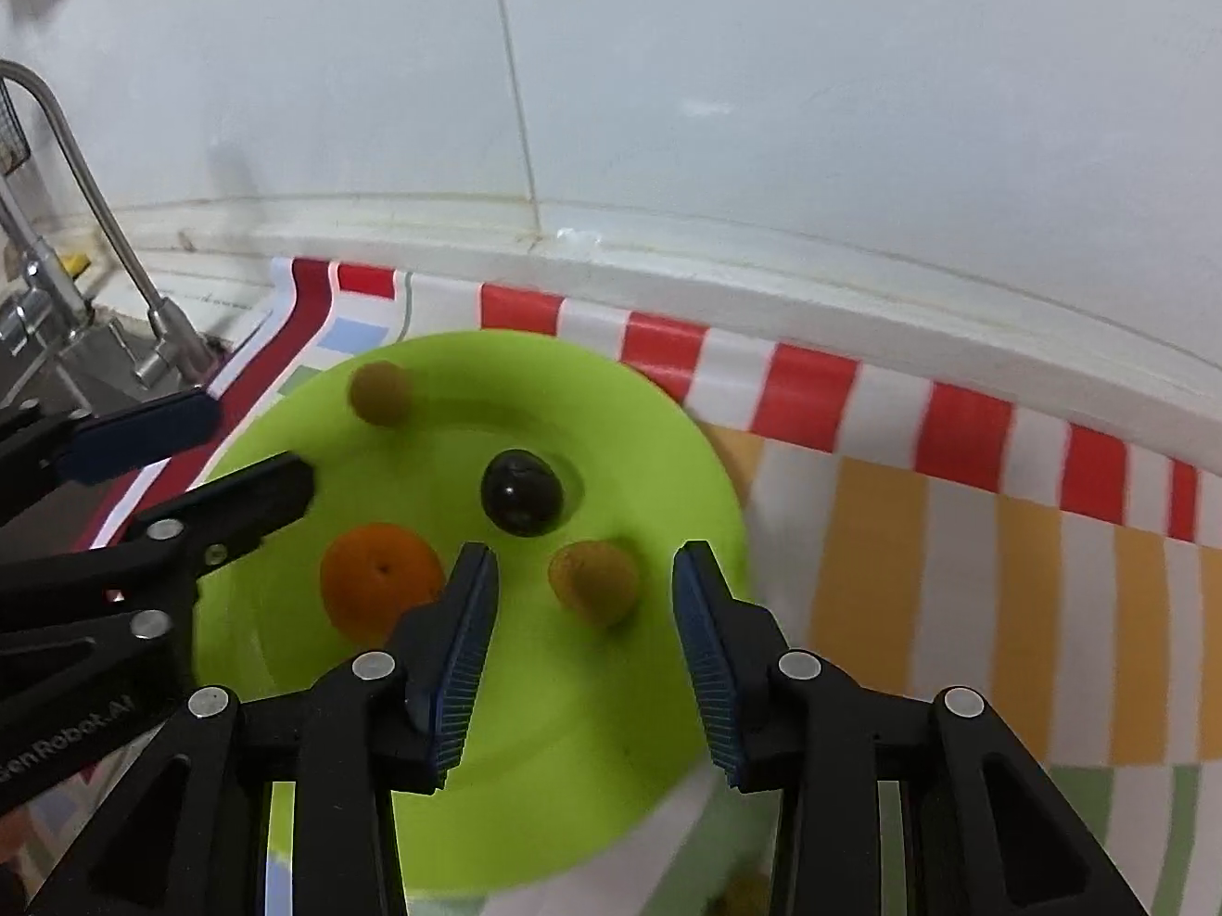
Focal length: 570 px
Question: What's the length of the vector from the orange at x=378, y=584 to the striped cloth at x=1040, y=556? Roughly is fine.
Answer: 241 millimeters

Question: What gripper opening do I need for the dark round fruit? Roughly is fine.
Answer: 31 millimeters

Question: Camera distance of the lime green plate? Roughly is fine.
Answer: 144 millimeters

Question: Work out how far the dark round fruit at x=521, y=494 is from the lime green plate at x=577, y=740. Roughly is fine.
Answer: 80 millimeters

